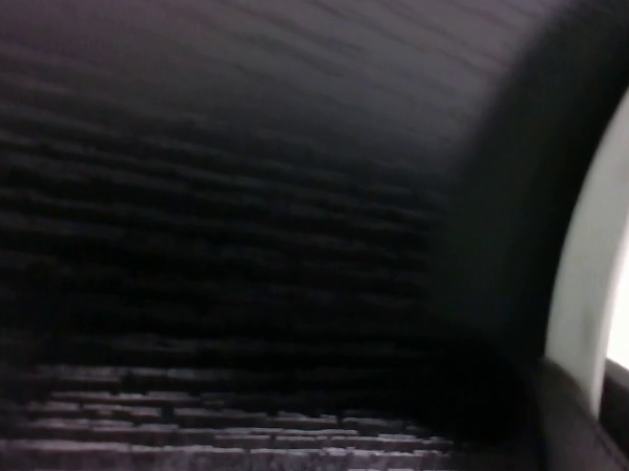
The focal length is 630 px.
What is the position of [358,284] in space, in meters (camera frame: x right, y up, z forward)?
(0.007, -0.008, 0.106)

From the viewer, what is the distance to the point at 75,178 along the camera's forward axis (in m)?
0.085

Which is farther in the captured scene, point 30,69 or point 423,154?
point 423,154

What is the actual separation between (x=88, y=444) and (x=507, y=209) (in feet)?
0.264

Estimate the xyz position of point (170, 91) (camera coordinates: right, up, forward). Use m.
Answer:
(-0.020, 0.020, 0.087)

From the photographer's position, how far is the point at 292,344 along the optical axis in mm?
102

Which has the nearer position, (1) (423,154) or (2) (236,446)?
(2) (236,446)

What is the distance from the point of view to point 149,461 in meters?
0.092

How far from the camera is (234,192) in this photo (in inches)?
3.68

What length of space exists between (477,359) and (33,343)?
76 millimetres

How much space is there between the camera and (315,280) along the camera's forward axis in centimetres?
10.2

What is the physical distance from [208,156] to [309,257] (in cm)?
2.3

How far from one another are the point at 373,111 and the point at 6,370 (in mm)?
66

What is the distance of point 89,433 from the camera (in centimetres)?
8.9

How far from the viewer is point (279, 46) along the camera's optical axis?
0.095 meters

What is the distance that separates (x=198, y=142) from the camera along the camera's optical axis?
0.295ft

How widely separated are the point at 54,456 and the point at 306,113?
6.2 centimetres

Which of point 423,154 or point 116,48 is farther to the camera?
point 423,154

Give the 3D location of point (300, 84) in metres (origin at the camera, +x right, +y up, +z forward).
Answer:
(-0.002, 0.023, 0.097)

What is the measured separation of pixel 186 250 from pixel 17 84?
0.031 meters

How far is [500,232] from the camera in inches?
4.60
